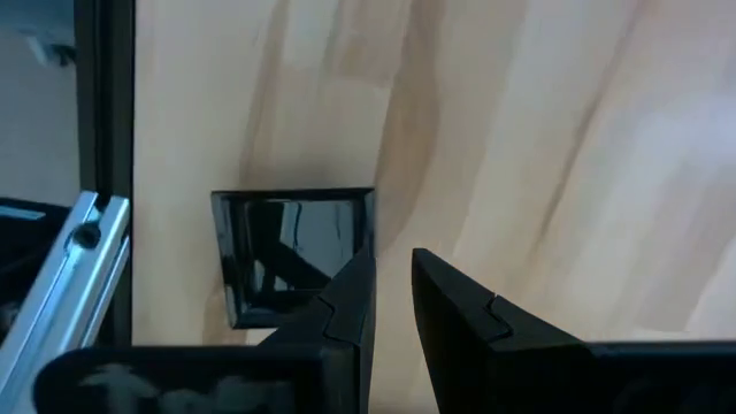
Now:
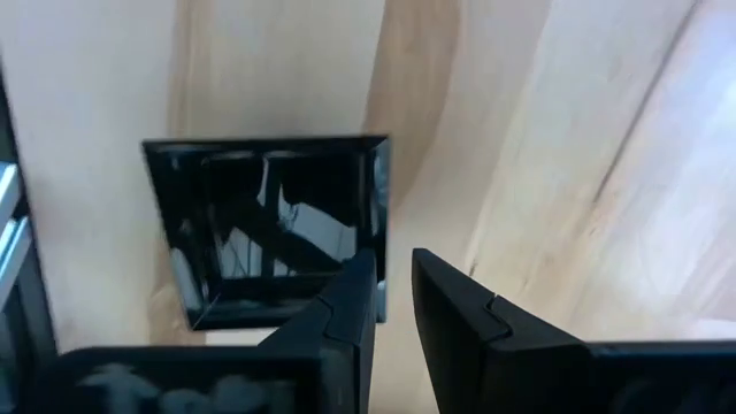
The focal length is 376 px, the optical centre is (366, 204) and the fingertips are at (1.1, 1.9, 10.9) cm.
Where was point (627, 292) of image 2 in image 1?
[572, 306]
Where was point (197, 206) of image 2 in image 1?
[241, 236]
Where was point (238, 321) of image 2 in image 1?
[266, 323]
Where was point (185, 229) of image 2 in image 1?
[233, 252]
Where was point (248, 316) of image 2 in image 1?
[273, 319]
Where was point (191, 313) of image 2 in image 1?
[231, 316]
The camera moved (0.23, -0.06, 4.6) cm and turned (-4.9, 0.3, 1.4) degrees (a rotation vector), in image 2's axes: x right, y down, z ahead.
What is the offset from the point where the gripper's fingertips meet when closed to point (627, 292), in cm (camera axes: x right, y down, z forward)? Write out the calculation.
Same point in image 1: (572, 306)
Lens distortion: small
Without the rotation = (572, 306) rotated by (4.9, -0.3, -1.4) degrees = (568, 267)
Disparity in x = 568 - 627 = -59 px
Pixels from centre = 568 - 366 = 202 px
Depth = (focal length · move right - pixels from centre · move ahead) / disparity = (376 · 0.23 - 202 · 4.6) / (-59) = (86.48 - 929.2) / (-59) = -842.72 / (-59) = 14.3 cm
Right of the camera ≈ 10.1 cm
Down from the camera ≈ 3.4 cm
Offset = (right, down, depth) - fingertips = (10.1, 3.4, 14.3) - (1.1, 1.9, 10.9) = (9.0, 1.5, 3.4) cm
Between the fingers? no
